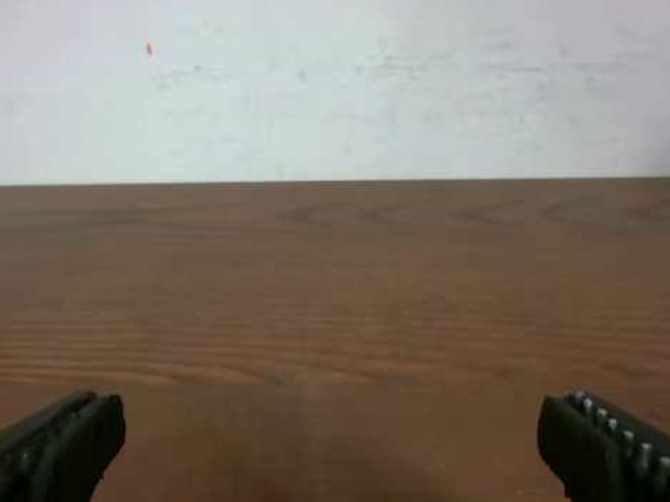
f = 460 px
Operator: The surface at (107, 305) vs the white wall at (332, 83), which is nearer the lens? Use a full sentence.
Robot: Between the surface at (107, 305) and the white wall at (332, 83), the one closer to the camera is the surface at (107, 305).
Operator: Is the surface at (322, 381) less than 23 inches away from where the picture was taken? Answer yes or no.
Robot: yes
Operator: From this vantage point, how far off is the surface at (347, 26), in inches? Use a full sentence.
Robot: The range from the camera to the surface at (347, 26) is 20.7 inches.
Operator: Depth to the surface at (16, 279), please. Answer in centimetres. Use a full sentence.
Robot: The surface at (16, 279) appears at a camera distance of 43.0 centimetres.
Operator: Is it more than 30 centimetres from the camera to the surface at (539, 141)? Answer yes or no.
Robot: yes
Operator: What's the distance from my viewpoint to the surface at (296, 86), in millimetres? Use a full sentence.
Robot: The camera is separated from the surface at (296, 86) by 558 millimetres.
